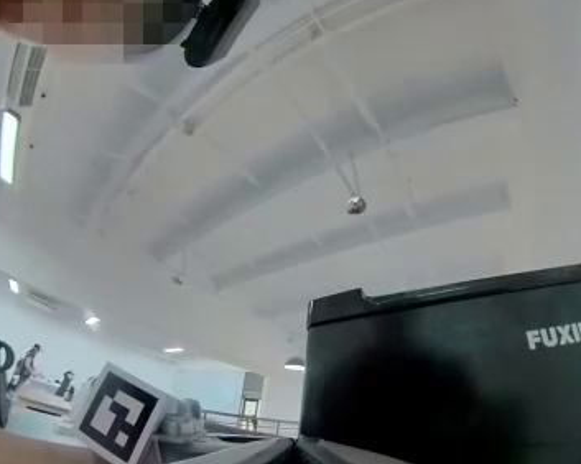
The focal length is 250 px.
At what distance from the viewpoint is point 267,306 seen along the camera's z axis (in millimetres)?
5886

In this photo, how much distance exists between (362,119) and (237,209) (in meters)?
1.933

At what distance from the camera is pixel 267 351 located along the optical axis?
20.020ft

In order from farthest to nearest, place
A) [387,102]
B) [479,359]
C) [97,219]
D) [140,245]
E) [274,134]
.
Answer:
1. [140,245]
2. [97,219]
3. [274,134]
4. [387,102]
5. [479,359]

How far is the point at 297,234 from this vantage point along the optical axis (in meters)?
4.025

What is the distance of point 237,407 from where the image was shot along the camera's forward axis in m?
5.495

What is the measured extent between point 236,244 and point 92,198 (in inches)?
95.01

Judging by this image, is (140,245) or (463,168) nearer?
(463,168)

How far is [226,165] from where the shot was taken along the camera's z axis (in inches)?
122.68

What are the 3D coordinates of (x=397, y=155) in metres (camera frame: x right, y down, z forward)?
(1.077, -0.829, 2.529)

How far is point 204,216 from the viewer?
3784 millimetres

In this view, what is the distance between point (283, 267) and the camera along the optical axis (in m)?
4.444

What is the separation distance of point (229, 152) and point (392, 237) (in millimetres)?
2545

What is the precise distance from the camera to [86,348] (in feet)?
17.389

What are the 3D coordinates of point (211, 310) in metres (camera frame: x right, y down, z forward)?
(-1.896, 1.772, 5.530)

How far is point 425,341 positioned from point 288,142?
2922 millimetres

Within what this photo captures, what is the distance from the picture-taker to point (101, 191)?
3.271 metres

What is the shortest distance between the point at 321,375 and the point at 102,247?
5.528 metres

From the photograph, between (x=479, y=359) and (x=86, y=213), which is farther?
(x=86, y=213)

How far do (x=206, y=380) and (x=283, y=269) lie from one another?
4.435 m

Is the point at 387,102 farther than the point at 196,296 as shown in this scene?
No

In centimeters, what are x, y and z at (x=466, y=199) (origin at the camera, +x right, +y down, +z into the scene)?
(234.1, -56.1, 304.4)

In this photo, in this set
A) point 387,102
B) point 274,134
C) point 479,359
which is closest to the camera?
point 479,359
